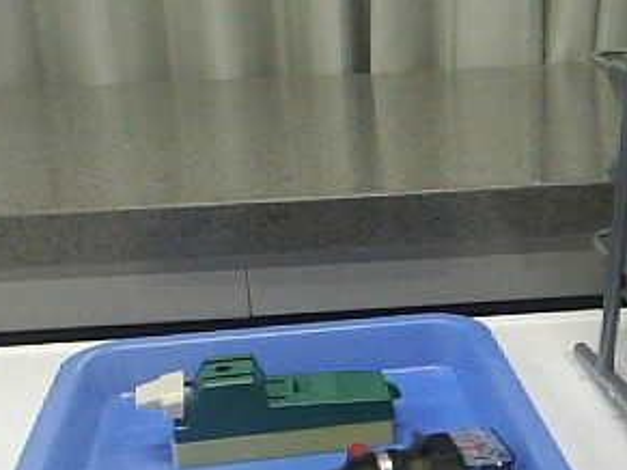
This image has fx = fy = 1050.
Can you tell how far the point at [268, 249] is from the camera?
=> 748 mm
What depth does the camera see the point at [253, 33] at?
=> 1325 mm
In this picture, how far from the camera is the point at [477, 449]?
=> 503 mm
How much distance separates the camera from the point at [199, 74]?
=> 1343 mm
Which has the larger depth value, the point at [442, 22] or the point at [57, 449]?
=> The point at [442, 22]
